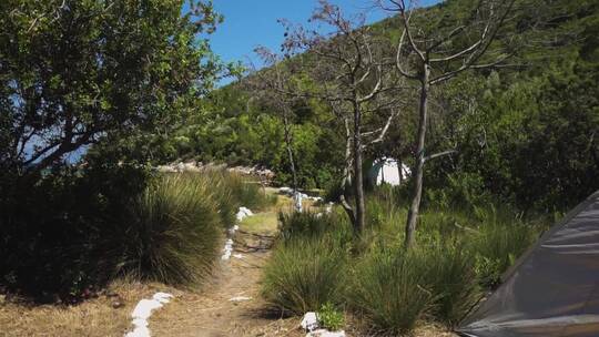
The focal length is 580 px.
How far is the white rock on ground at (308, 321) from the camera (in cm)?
551.2
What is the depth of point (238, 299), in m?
7.123
